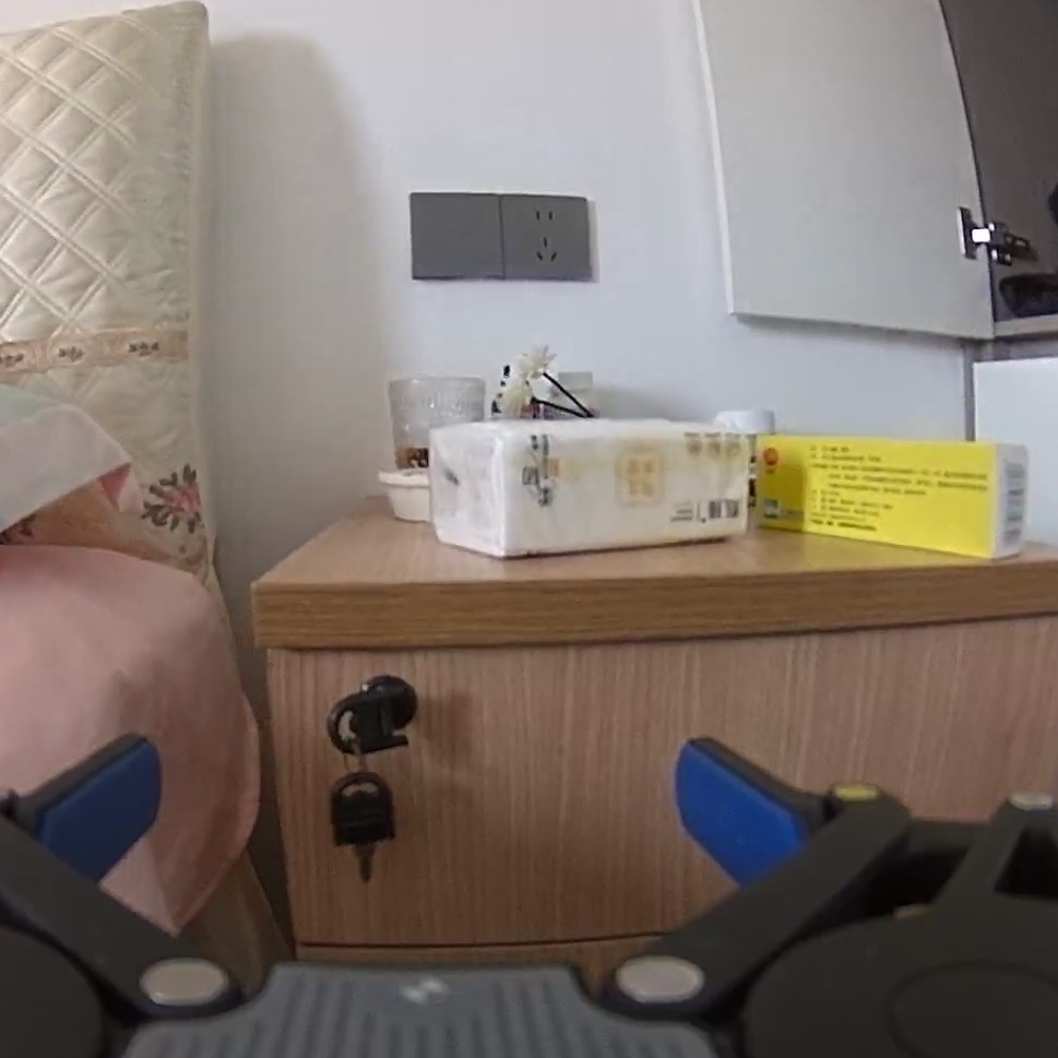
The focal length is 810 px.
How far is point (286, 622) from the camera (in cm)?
30.6
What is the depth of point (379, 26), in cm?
68.7
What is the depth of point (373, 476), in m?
0.751
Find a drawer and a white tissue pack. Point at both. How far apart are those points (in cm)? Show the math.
Drawer: pixel (535, 811), depth ≈ 32.5 cm
White tissue pack: pixel (511, 486), depth ≈ 33.6 cm
Difference in the image plane ≈ 13.7 cm
Depth difference = 33.6 − 32.5 = 1.1 cm
Total distance = √(difference in the image plane² + depth difference²) = √(13.7² + 1.1²) = 13.7 cm
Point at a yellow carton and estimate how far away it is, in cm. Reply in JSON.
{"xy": [954, 496], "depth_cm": 31.9}
